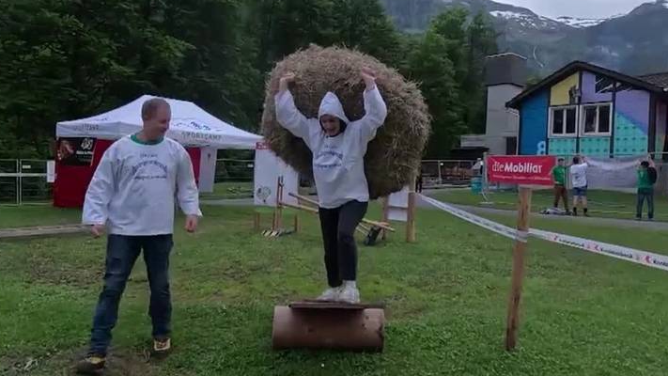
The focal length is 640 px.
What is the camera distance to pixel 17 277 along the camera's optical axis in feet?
26.5

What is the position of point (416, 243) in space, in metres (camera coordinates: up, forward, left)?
(-1.01, 11.60, -1.50)

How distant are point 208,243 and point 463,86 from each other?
188 feet

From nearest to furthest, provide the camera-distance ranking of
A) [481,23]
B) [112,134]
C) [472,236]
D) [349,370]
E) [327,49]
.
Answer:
[349,370] → [327,49] → [472,236] → [112,134] → [481,23]

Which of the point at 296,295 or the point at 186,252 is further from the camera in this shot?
the point at 186,252

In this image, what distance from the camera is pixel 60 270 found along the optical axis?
8758 mm

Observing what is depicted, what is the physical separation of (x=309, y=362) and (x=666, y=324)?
3.60 meters

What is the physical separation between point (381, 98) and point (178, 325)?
2.80m

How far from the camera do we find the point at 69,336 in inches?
222

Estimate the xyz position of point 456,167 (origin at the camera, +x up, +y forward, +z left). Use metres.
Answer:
(1.33, 41.70, -8.01)

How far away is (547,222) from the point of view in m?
17.6

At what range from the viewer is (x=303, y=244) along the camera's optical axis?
36.6ft

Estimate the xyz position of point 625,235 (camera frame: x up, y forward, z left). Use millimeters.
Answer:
(-1058, 14321, -6526)

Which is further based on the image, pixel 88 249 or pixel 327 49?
pixel 88 249

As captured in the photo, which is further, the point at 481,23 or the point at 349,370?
the point at 481,23

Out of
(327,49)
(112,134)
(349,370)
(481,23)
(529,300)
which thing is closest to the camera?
(349,370)

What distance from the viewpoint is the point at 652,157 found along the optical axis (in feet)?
75.7

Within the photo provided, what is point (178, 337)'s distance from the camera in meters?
5.58

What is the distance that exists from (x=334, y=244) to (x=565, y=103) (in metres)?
31.7

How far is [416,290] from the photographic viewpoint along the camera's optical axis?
7.51m

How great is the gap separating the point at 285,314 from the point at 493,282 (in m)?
3.83

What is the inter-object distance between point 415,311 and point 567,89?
30513mm

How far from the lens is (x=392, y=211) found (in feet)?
40.6
